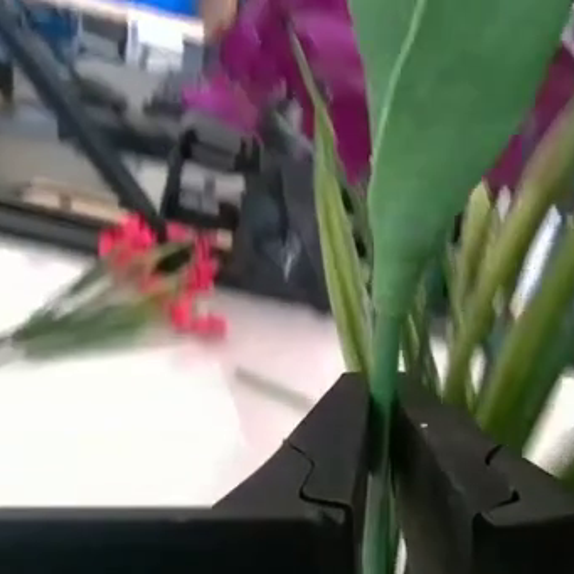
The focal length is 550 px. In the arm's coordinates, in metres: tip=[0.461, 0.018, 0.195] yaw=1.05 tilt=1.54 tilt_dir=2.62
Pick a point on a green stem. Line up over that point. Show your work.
Green stem: pixel (430, 154)
Where the gripper would land: (379, 399)
Error right in the image ~ -0.005 m (as if seen from straight overhead; perspective puts the point's pixel right of the landing spot)
Error up in the image ~ -0.001 m
Image right, in the arm's axes = (cos(yaw), sin(yaw)) = (cos(1.05), sin(1.05)) = (0.498, 0.867)
Image up, in the arm's axes = (-sin(yaw), cos(yaw)) = (-0.867, 0.498)
Move = error right * image right + error up * image up = -0.005 * (0.498, 0.867) + (-0.001) * (-0.867, 0.498) = (-0.002, -0.005) m
Target = tip + move = (0.461, 0.018) + (-0.002, -0.005) = (0.459, 0.013) m
Length of the move = sqrt((-0.002)**2 + (-0.005)**2) = 0.005 m
Lined up already (within 0.02 m)? 0.005 < 0.02, so yes
